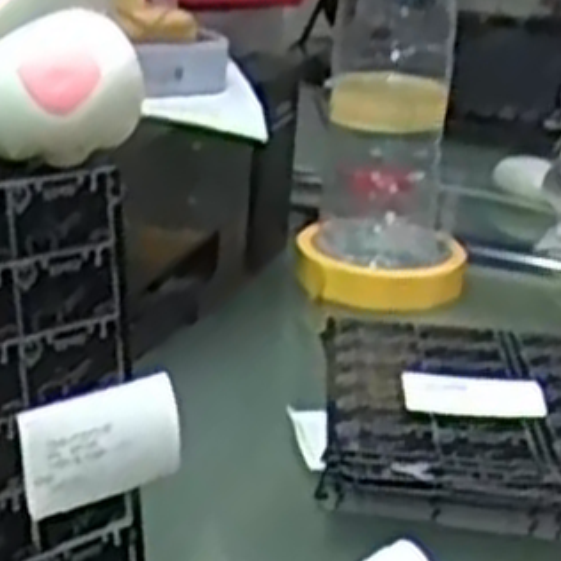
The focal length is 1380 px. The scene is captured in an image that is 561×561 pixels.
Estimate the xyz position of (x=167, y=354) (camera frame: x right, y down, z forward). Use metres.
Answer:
(-0.060, 0.039, 0.736)

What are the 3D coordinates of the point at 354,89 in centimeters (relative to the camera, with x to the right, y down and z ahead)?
(3.9, -10.1, 72.9)

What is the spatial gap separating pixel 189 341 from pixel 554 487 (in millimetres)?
279

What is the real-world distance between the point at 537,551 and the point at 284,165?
33.8 centimetres

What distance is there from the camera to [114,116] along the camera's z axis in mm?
492

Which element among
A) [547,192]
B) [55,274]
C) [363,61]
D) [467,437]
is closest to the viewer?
[55,274]

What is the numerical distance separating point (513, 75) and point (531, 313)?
0.511m

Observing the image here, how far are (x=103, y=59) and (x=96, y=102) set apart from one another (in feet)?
0.049

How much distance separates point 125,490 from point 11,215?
100mm

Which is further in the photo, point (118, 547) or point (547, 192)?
point (547, 192)

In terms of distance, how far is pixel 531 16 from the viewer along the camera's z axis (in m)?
1.616

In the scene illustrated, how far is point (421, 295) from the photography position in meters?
0.726

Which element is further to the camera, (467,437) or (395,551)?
(467,437)

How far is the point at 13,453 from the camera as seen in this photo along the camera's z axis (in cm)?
42.6

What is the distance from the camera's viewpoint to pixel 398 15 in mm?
700

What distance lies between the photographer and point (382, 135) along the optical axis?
72.5 centimetres

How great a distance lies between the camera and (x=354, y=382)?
0.561 m

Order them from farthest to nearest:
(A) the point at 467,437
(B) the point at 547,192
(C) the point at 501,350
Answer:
(B) the point at 547,192 > (C) the point at 501,350 > (A) the point at 467,437

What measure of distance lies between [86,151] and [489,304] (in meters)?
0.428

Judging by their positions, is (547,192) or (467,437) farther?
(547,192)

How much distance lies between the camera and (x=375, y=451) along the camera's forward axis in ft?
1.670

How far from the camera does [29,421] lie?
0.428 m

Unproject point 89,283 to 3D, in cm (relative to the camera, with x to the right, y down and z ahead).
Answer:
(-6.0, 0.1, 43.5)
